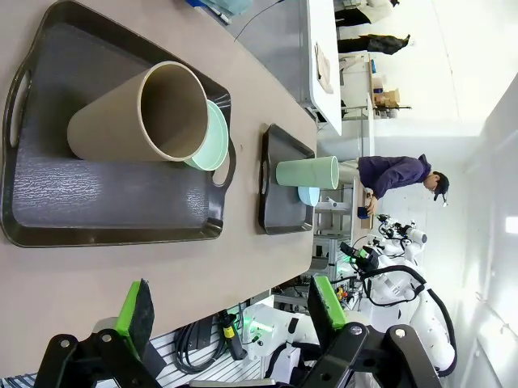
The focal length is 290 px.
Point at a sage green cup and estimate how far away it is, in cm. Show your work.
Position in the image: (319, 171)
Endpoints: (306, 159), (306, 186)
Apparent size = 186 - 159 = 27 px
Real size ≈ 7.0 cm
Distance = focal length * real size / apparent size = 290 * 7.0 / 27 = 75.2 cm
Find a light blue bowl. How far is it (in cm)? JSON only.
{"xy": [306, 196], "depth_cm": 91.9}
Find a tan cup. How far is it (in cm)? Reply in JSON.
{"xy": [151, 119], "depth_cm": 31.2}
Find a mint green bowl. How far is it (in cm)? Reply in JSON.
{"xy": [211, 155], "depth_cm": 46.9}
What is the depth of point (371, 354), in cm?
9.0
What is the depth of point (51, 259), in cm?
28.2
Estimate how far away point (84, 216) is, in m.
0.322
